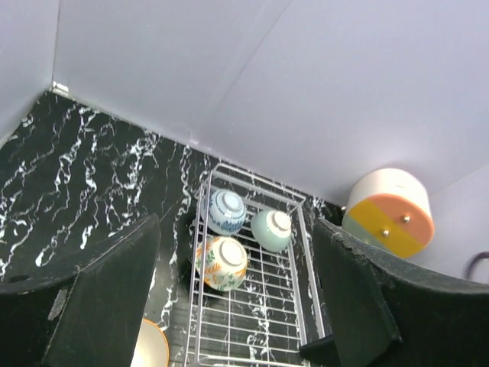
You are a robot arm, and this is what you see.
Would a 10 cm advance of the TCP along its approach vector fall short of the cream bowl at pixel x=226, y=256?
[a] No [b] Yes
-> [b] Yes
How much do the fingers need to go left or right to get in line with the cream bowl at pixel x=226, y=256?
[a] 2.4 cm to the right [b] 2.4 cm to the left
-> [b] 2.4 cm to the left
